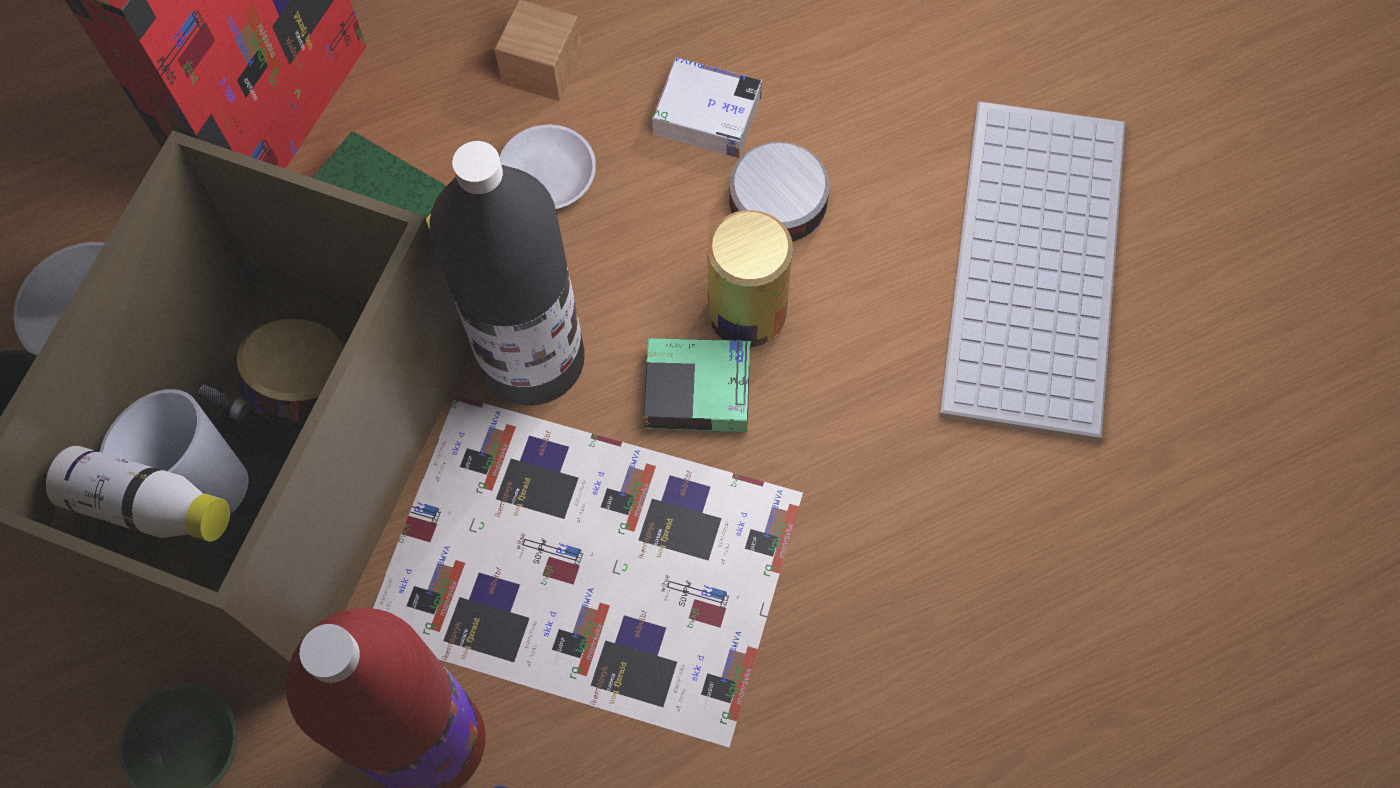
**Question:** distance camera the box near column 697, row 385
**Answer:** 1194 mm.

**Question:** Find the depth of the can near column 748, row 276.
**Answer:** 1124 mm.

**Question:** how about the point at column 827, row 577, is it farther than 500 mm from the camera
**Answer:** Yep.

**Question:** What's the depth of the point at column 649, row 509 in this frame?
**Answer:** 1182 mm.

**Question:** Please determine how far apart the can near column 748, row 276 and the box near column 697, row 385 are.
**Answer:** 115 mm.

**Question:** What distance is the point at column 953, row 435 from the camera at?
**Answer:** 1204 mm.

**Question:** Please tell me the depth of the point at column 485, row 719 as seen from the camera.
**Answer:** 1121 mm.

